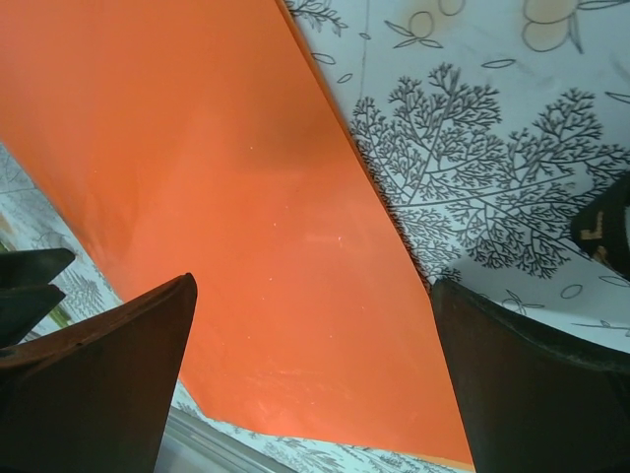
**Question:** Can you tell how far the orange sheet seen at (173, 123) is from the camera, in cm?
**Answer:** 18.0

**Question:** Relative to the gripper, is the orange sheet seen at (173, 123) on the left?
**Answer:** Yes.

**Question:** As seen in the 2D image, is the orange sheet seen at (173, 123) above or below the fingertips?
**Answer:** Above.

